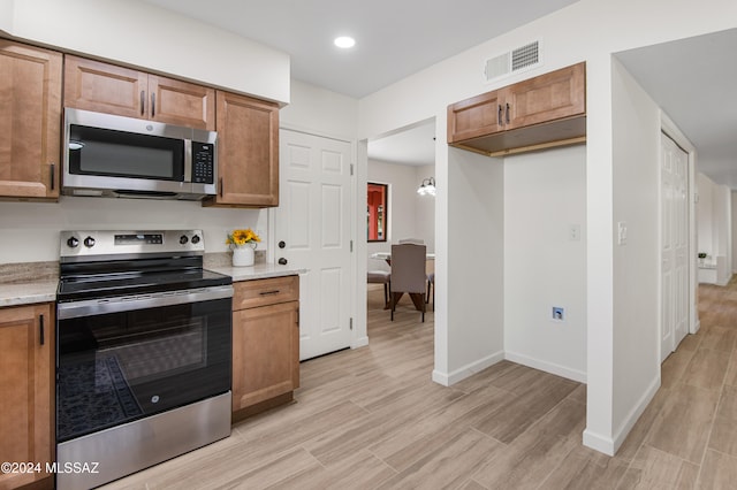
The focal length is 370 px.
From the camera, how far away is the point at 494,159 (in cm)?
328

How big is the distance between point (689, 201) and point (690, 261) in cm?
68

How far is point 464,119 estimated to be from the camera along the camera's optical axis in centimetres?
271

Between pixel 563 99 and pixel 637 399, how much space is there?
1.96 meters

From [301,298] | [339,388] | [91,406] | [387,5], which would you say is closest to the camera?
[91,406]

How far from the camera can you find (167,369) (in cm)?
197

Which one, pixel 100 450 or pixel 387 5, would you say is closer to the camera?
pixel 100 450

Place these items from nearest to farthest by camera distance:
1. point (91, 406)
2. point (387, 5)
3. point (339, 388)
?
point (91, 406)
point (387, 5)
point (339, 388)

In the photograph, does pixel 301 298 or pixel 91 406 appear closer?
pixel 91 406

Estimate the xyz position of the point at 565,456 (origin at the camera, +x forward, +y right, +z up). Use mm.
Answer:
(1985, 1058, -1132)

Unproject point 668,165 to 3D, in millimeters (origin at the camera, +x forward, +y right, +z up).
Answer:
(3312, 2682, 716)

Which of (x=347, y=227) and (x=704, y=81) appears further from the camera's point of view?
(x=347, y=227)

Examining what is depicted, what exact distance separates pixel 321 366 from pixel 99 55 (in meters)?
2.66

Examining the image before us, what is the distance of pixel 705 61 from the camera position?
2.04 metres

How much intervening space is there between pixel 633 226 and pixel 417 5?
189cm

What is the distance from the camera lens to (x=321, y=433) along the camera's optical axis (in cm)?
221

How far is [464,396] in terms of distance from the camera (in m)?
2.69

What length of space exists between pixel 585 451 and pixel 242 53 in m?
3.24

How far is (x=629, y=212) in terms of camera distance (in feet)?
7.33

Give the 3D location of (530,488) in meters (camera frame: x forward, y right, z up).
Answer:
(1.74, 0.76, -1.14)

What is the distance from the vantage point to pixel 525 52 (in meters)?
2.39

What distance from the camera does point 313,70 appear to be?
3.10 meters

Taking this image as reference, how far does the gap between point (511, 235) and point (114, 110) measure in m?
3.06
